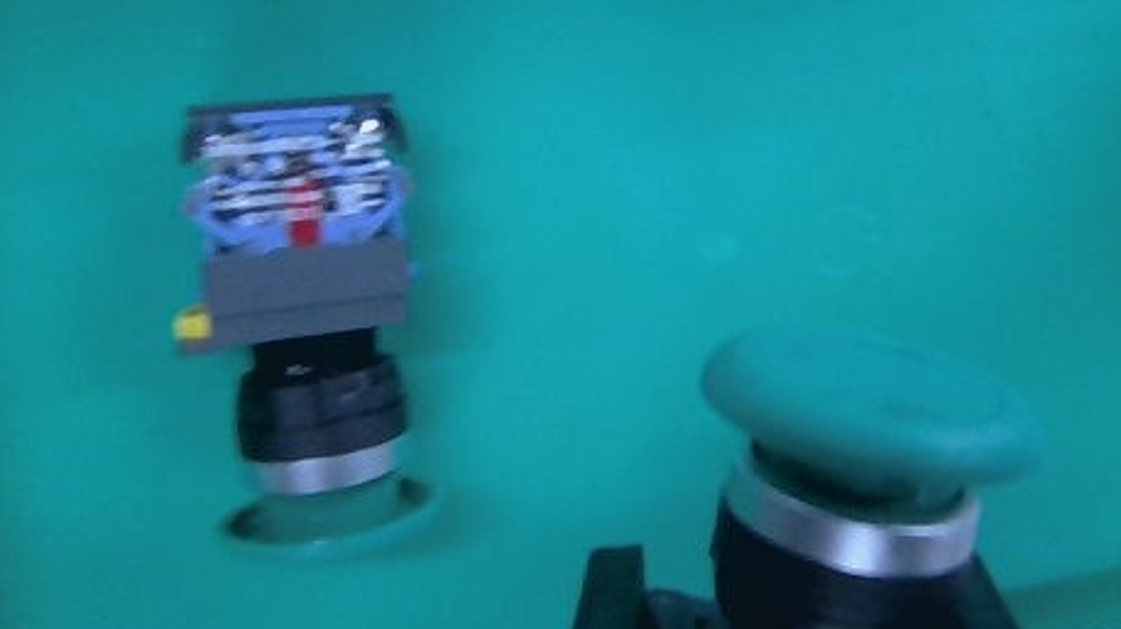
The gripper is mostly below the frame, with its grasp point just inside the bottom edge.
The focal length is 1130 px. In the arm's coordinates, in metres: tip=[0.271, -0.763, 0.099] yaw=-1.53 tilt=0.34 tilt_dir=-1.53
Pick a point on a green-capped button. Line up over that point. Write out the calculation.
Green-capped button: at (894, 422)
Spot straight below the gripper: (617, 446)
Gap right in the image ≈ 0.001 m
Gap up in the image ≈ 0.037 m
Image right, in the arm's axes = (cos(yaw), sin(yaw)) = (cos(-1.53), sin(-1.53)) = (0.041, -0.999)
Image up, in the arm's axes = (-sin(yaw), cos(yaw)) = (0.999, 0.041)
Move = gap right × image right + gap up × image up = 0.001 × (0.041, -0.999) + 0.037 × (0.999, 0.041) = (0.037, 0.001) m
New position = tip + move = (0.271, -0.763) + (0.037, 0.001) = (0.308, -0.762) m
Length of the move = √(0.037² + 0.001²) = 0.037 m
Already lined up (within 0.02 m)? 0.037 ≥ 0.02, so no
